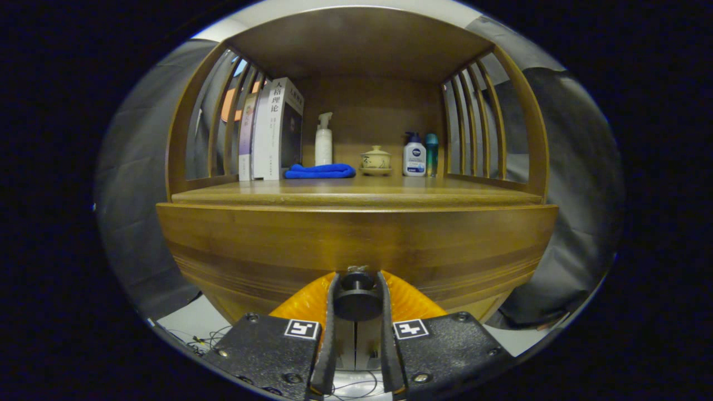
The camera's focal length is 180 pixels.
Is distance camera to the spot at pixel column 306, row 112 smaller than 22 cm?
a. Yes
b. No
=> b.
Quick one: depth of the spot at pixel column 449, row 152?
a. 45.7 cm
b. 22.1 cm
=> a.
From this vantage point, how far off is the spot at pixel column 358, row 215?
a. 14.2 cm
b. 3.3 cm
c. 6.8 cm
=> a.
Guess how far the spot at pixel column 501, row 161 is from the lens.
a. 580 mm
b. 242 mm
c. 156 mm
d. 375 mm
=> b.
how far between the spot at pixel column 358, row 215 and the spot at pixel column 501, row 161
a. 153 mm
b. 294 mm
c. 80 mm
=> b.
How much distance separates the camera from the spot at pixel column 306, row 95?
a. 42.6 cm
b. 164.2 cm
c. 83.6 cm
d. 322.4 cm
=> a.
